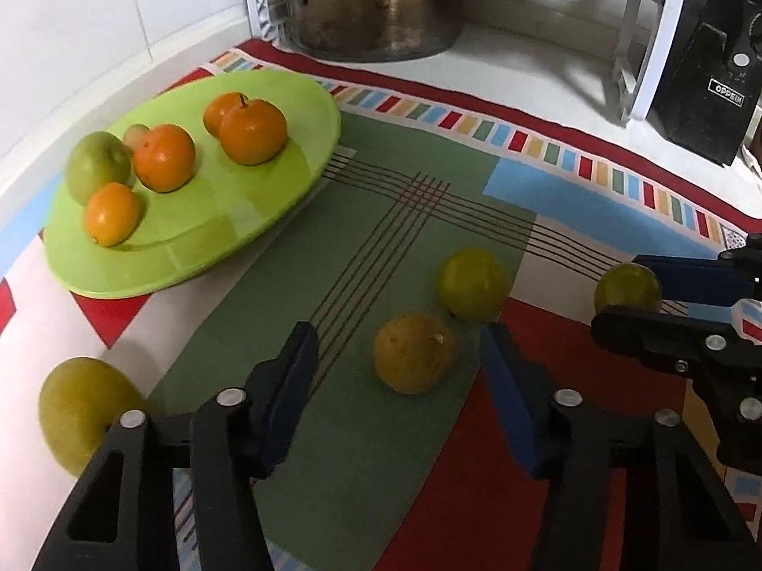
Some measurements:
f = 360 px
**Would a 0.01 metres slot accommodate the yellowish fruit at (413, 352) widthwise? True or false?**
False.

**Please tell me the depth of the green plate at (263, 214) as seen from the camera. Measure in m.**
Around 0.155 metres.

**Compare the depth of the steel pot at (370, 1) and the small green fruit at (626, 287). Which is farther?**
The steel pot.

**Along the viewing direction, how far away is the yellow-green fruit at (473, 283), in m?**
Around 0.128 metres.

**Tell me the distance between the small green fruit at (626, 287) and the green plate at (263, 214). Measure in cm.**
Around 15.4 centimetres.

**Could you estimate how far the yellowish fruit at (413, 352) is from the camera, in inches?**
Around 4.3 inches.

